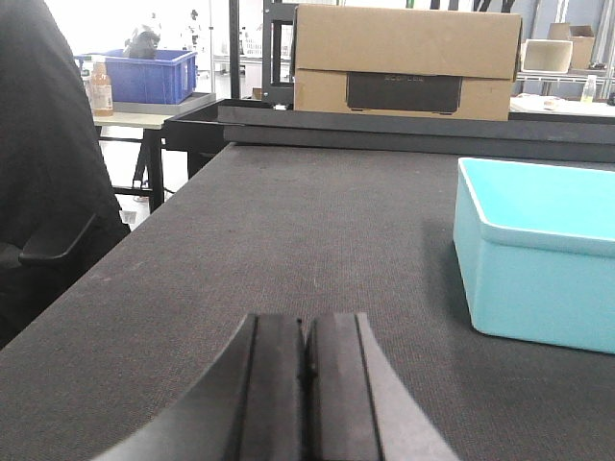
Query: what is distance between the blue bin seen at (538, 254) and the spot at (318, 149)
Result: Close to 69.6 centimeters.
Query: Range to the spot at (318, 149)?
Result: About 101.6 centimeters from the camera.
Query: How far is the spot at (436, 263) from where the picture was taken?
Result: The spot at (436, 263) sits about 51.8 centimeters away.
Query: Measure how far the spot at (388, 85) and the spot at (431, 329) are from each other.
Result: Around 74.6 centimeters, point to point.
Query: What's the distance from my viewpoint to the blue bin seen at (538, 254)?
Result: About 35.2 centimeters.
